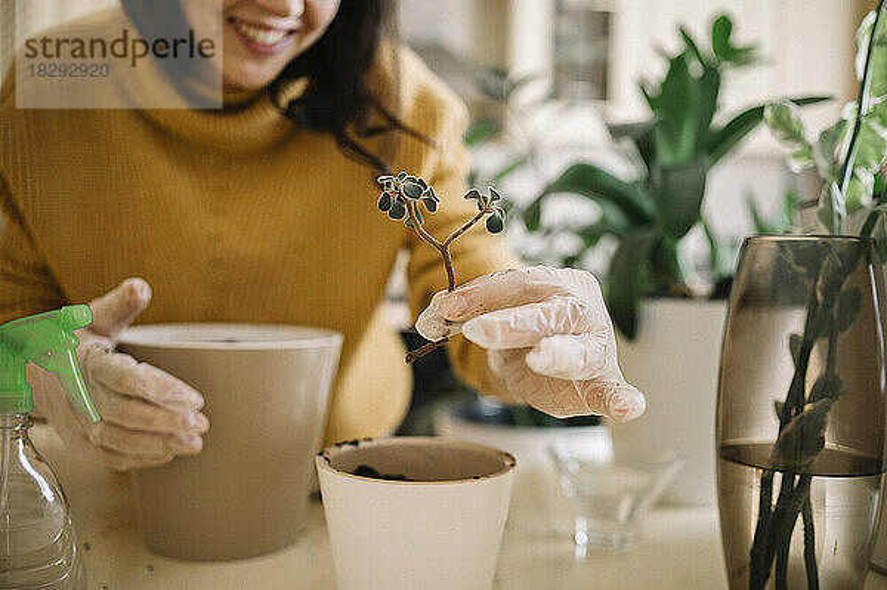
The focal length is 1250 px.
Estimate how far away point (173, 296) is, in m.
1.219
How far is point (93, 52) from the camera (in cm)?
94.2
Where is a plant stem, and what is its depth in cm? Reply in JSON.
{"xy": [447, 265], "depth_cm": 85.5}
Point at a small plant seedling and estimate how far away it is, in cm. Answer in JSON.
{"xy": [411, 215], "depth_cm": 82.8}
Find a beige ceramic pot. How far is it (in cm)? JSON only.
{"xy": [238, 439], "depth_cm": 99.6}
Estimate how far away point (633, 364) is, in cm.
130.9
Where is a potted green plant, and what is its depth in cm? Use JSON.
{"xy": [658, 246], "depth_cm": 138.7}
